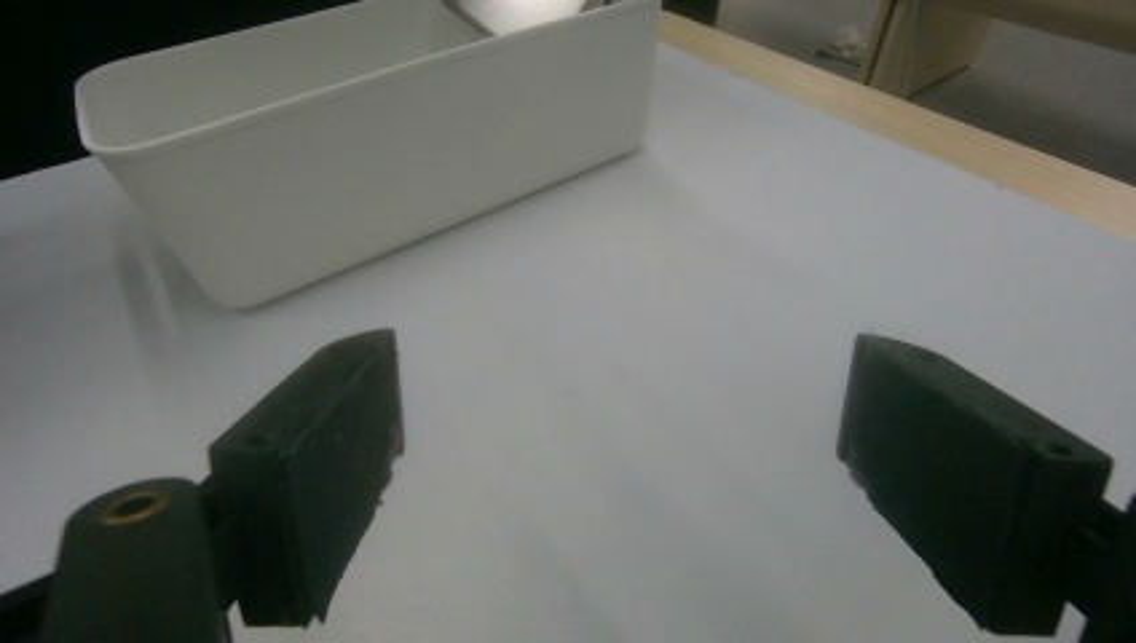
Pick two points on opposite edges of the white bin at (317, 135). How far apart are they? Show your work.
Actual size ≈ 25.6 cm
Edge pixels: (132, 195), (650, 70)
Apparent size = √((650 − 132)² + (195 − 70)²) = 533 px
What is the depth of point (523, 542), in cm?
19.9
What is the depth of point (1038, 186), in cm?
34.6
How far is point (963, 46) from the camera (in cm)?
190.5
